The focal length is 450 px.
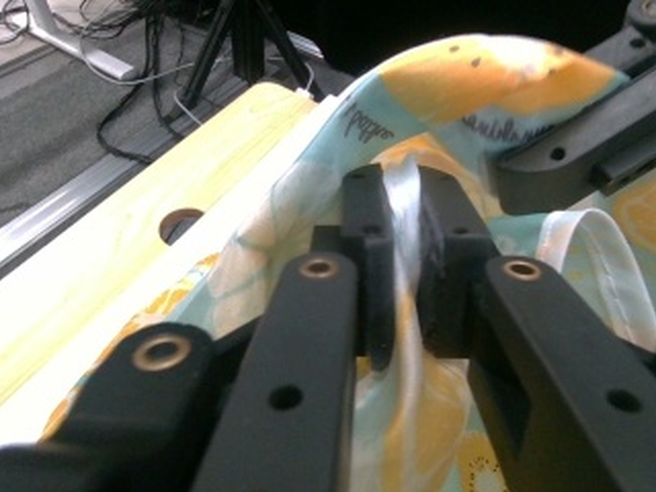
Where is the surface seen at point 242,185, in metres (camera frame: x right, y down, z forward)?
(-0.086, -0.062, 0.467)

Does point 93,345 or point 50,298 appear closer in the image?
point 93,345

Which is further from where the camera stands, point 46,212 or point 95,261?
point 46,212

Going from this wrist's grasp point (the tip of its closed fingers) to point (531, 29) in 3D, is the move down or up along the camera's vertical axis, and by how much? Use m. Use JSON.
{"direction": "up", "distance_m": 0.550}

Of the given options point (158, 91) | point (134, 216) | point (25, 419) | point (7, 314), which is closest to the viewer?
point (25, 419)

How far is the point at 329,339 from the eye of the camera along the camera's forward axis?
61mm

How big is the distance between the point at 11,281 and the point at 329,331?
0.431m

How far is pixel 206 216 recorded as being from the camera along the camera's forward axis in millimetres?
435

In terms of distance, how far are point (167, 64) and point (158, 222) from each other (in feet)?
4.535

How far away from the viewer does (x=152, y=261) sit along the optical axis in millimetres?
422

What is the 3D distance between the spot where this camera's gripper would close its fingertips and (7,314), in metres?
0.391

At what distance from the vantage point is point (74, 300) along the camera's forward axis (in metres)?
0.393

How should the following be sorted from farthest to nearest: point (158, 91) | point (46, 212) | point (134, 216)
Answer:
point (158, 91) → point (46, 212) → point (134, 216)

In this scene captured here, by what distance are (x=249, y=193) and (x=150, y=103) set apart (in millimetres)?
1219

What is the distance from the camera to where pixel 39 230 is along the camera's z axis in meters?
1.160

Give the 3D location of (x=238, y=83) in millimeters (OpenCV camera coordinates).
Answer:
(-310, -574, 1592)

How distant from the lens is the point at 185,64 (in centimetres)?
163.4

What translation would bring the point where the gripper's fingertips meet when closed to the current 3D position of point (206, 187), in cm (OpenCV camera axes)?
(-14.1, -5.7, 37.4)

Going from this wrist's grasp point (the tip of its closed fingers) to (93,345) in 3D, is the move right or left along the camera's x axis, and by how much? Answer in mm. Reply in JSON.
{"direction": "left", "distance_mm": 189}

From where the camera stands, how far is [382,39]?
1398mm

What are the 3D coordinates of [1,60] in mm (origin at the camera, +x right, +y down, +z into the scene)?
(-1063, -607, 1538)

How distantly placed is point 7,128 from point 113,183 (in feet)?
1.259

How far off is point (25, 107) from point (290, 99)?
121.8 centimetres

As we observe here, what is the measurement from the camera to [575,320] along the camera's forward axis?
6.0 centimetres

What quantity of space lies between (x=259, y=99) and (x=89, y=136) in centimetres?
101.4

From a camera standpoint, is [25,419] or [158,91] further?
[158,91]

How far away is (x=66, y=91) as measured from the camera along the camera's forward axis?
1.483 m
